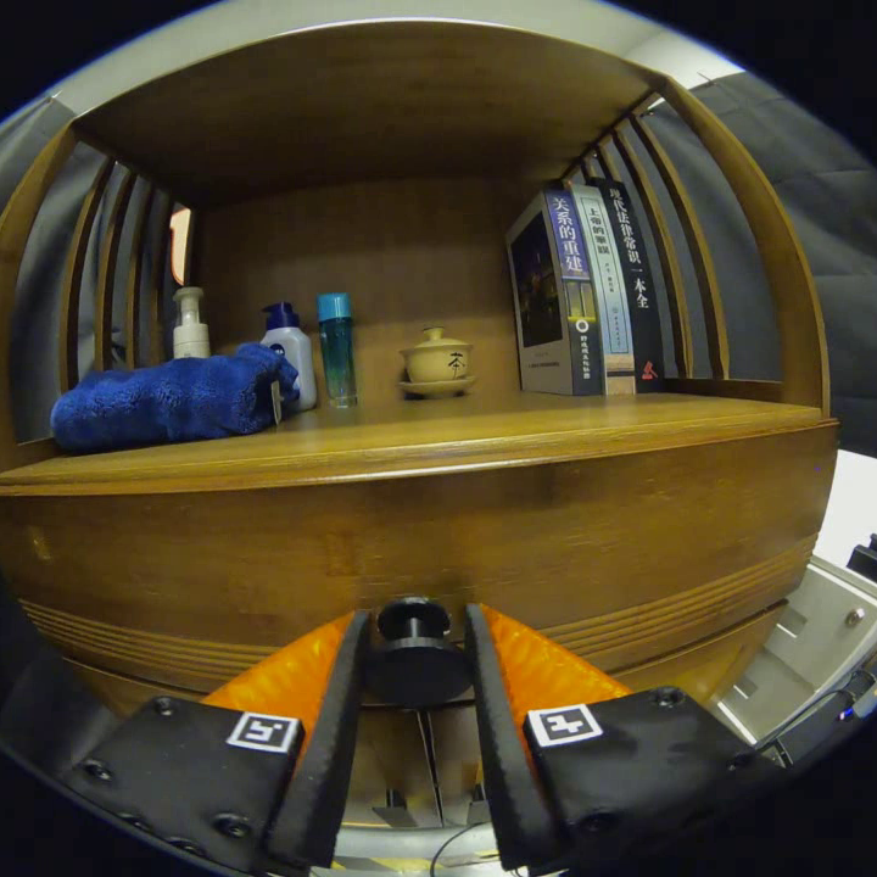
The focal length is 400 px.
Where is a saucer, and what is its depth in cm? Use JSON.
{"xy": [429, 387], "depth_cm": 41.8}
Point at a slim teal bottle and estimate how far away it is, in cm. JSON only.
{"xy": [331, 302], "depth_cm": 38.8}
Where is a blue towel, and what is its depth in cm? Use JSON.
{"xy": [185, 400], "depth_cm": 20.6}
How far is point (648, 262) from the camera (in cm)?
29.9
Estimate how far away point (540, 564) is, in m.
0.147
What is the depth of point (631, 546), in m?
0.148
